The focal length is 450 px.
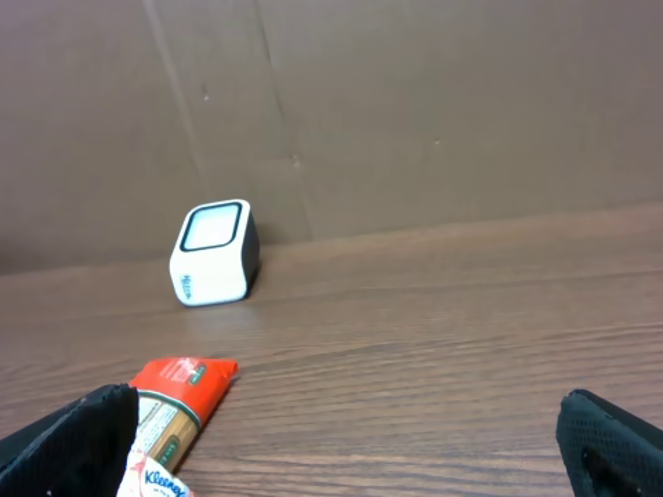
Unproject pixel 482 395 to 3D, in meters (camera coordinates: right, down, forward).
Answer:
(0.113, 0.110, 0.331)

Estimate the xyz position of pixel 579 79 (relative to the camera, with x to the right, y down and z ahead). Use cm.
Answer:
(29.1, -19.9, 51.1)

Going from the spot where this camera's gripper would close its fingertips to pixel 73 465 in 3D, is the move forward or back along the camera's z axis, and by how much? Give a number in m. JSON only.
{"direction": "back", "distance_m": 0.017}

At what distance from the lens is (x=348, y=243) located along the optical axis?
2.047 feet

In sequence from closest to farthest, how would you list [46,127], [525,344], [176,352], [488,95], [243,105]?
[525,344]
[176,352]
[488,95]
[243,105]
[46,127]

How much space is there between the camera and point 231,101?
1.974ft

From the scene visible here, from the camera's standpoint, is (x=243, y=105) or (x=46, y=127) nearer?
(x=243, y=105)

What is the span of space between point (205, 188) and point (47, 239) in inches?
12.79

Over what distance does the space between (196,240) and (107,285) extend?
0.207 metres

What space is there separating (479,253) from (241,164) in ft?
1.139

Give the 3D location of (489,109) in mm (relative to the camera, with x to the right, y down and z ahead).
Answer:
(196, -172, 545)

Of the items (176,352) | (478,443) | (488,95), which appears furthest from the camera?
(488,95)

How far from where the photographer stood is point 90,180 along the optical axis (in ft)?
2.308

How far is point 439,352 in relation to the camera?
38.4 cm

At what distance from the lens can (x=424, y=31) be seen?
52.1 centimetres

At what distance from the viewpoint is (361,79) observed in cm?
55.8

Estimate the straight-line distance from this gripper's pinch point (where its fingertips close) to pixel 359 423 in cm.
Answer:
25.7

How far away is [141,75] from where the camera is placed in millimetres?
611

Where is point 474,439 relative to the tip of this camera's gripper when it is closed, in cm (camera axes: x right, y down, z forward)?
(9.3, 9.5, 20.3)

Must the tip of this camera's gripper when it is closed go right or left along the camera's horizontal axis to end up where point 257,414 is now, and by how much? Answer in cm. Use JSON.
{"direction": "left", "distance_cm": 6.2}

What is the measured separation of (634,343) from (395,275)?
245 mm

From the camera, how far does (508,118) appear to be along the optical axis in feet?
1.787

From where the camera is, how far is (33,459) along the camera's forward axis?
0.068 meters

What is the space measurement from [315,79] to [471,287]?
323 mm

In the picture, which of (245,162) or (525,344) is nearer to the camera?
(525,344)

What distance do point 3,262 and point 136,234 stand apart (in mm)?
296

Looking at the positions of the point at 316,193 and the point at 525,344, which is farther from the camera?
the point at 316,193
